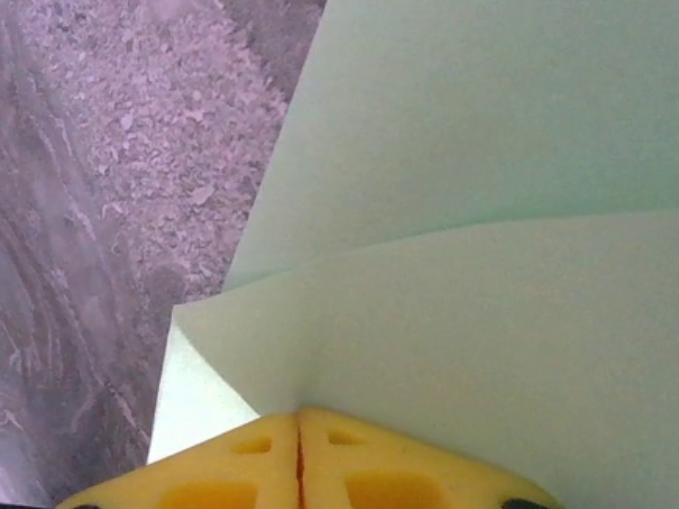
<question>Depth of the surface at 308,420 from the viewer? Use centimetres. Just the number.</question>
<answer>8.6</answer>
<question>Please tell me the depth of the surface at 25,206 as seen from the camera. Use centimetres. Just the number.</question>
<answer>14.0</answer>
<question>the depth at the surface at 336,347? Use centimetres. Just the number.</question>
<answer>8.6</answer>
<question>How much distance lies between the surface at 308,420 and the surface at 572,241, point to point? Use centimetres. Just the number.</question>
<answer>4.4</answer>
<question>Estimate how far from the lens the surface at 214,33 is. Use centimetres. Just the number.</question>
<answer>8.9</answer>
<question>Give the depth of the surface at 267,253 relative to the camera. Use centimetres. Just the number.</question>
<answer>9.3</answer>
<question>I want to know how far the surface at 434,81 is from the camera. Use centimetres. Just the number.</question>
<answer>6.8</answer>
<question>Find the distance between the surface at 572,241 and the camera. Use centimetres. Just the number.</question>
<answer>6.3</answer>
